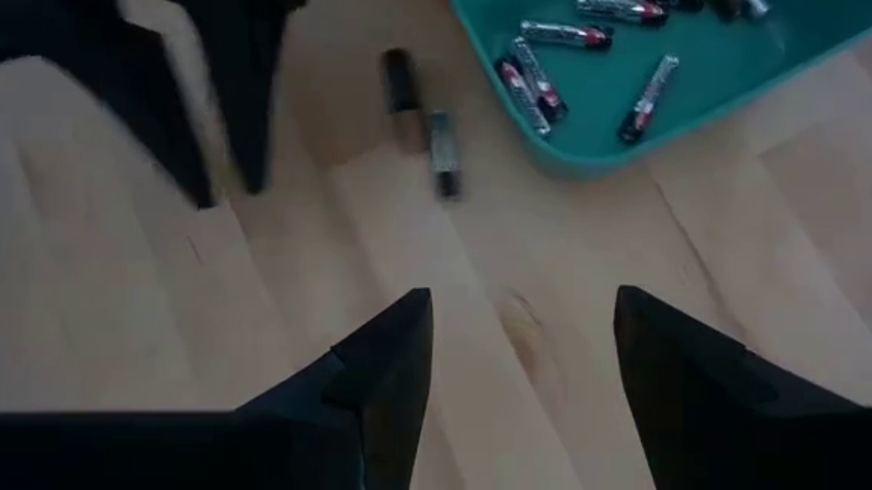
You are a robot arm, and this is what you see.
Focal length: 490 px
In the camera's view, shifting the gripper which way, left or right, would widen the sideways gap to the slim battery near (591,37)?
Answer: left
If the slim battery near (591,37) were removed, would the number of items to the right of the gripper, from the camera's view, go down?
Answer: yes
